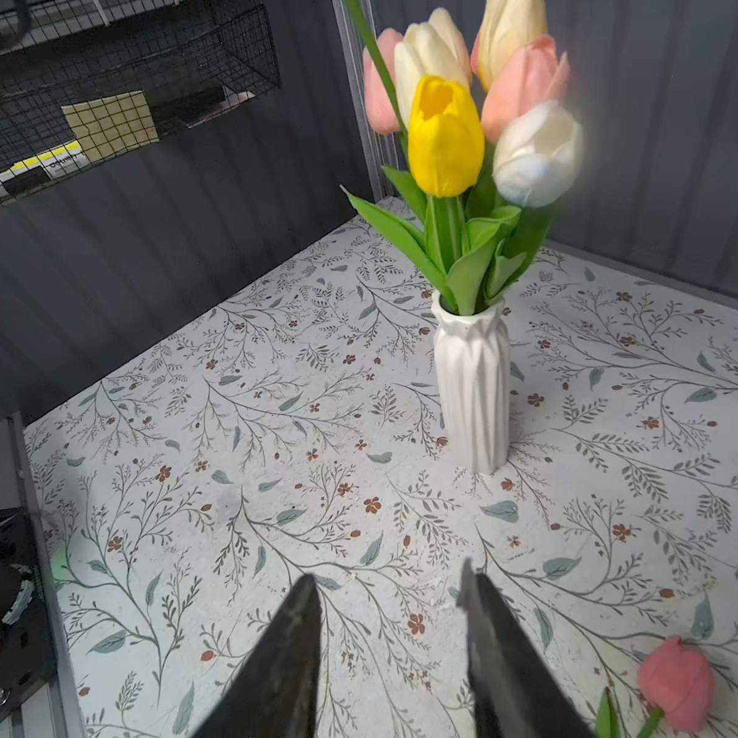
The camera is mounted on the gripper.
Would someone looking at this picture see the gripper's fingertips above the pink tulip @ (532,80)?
No.
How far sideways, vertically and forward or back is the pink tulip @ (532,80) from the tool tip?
Right 0.052 m / up 0.108 m / forward 0.133 m.
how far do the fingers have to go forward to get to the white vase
0.208 m.
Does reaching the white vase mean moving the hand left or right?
Right.
